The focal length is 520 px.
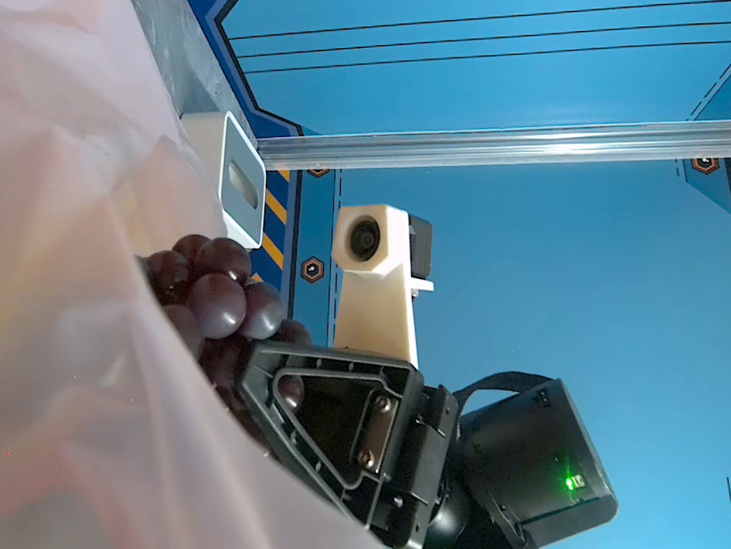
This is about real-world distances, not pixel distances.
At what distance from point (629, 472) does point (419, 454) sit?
2.414 ft

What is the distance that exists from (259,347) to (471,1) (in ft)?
2.133

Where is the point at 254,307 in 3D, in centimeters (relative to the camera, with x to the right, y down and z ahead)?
(-3.6, 1.0, 16.4)

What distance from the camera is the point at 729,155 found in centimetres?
93.1

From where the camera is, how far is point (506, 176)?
96.3 centimetres

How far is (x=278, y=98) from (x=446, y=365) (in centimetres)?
50.6

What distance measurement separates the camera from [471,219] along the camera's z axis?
946 mm

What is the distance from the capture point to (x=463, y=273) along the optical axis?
91.9 cm

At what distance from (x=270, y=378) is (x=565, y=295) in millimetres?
807

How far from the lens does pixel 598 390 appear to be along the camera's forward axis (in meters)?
0.848

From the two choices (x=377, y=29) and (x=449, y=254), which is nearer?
(x=377, y=29)

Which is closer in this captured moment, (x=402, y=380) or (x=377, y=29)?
(x=402, y=380)

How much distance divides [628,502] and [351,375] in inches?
30.25

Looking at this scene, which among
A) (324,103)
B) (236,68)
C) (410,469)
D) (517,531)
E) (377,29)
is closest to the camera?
(410,469)

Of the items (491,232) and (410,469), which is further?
(491,232)

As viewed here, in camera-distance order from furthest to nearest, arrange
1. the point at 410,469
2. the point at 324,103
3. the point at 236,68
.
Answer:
the point at 324,103 → the point at 236,68 → the point at 410,469

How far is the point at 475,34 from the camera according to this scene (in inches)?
29.10

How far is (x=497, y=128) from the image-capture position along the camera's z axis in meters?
0.946

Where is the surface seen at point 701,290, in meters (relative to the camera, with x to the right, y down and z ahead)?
(0.535, 0.024, 0.877)

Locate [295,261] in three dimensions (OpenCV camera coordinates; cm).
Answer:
(-13.3, -2.2, 95.1)

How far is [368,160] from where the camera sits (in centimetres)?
98.1

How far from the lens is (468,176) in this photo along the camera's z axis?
3.182ft

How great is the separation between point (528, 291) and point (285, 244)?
1.428 ft
